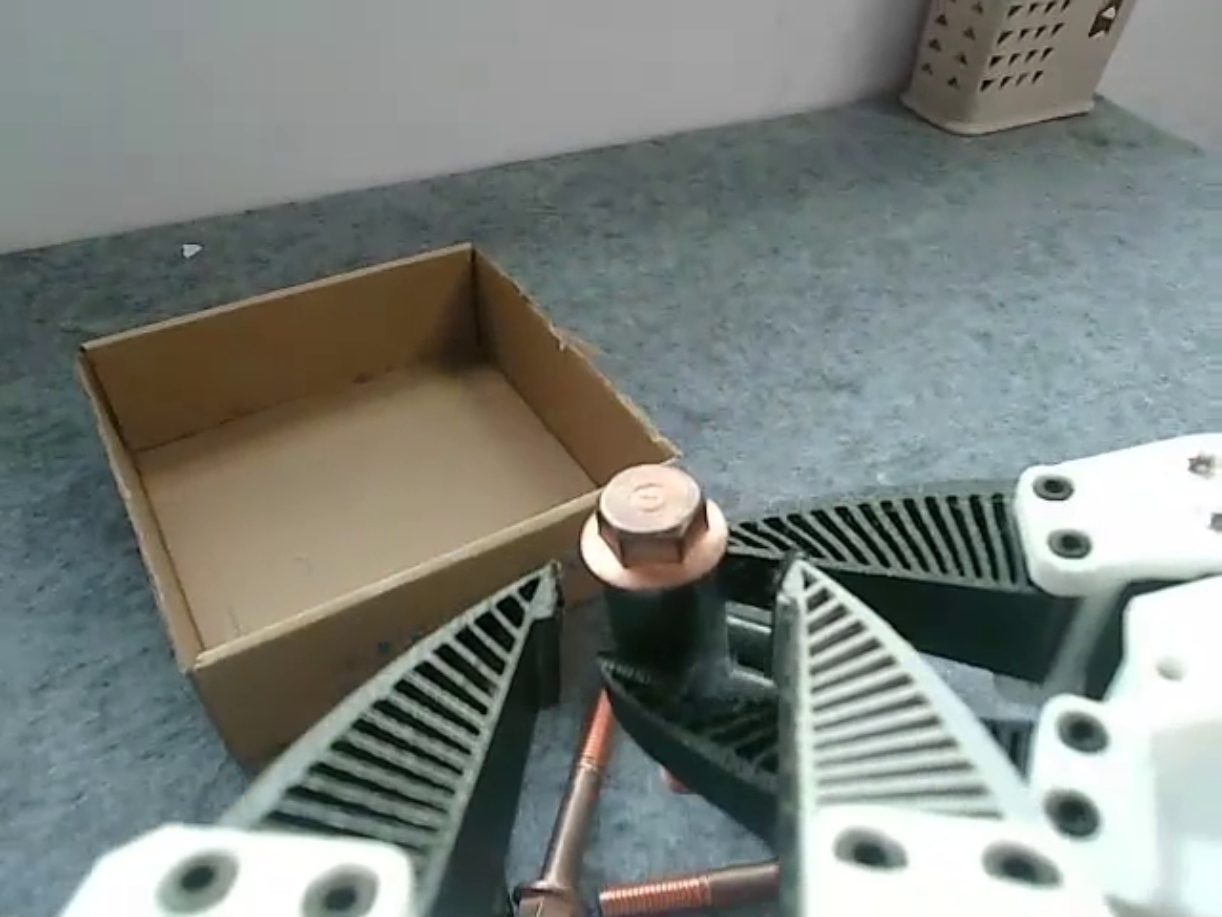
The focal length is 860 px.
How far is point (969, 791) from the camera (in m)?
0.081
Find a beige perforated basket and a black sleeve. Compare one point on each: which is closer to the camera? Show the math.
Beige perforated basket: at (1001, 58), depth: about 56.2 cm
Black sleeve: at (667, 621), depth: about 12.5 cm
Compare the depths: 12.5 < 56.2
Answer: black sleeve
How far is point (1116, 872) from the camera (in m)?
0.089
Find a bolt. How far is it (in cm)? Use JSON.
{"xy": [652, 526], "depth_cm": 11.7}
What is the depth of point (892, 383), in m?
0.397
